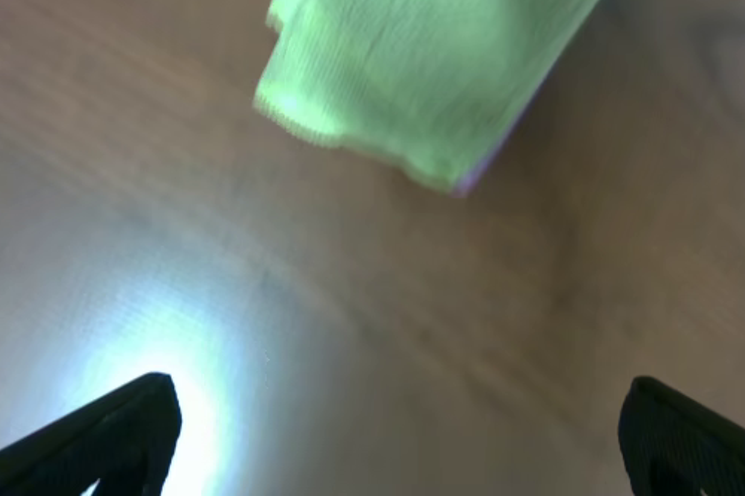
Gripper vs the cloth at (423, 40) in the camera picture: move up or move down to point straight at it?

Up

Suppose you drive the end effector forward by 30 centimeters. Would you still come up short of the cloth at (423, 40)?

No

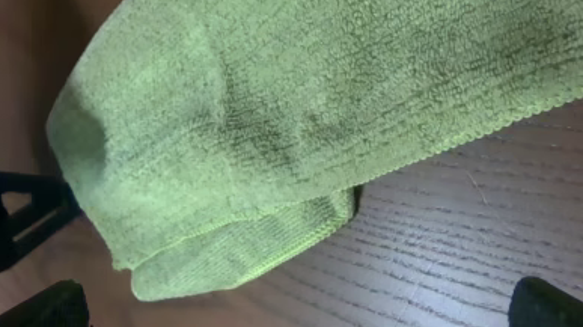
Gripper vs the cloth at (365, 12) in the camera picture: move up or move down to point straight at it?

Up

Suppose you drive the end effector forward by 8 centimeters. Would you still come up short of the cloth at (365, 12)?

Yes

